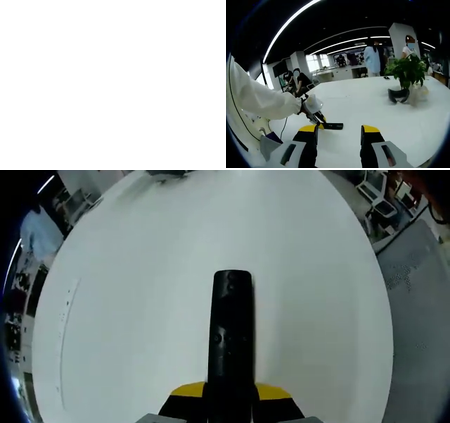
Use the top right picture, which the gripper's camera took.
How much further away from here is the point at <356, 70> than the point at <370, 66>? In m, please. About 1.38 meters
Report the point-to-point distance between the point at <370, 110> and the point at <293, 52>. In m, please. About 4.63 meters
Could you work out the distance between the point at <333, 149> and the point at <356, 70>? In m, please. About 3.05 meters
Which of the point at <369, 56> or the point at <333, 149> is the shorter distance from the camera? The point at <333, 149>
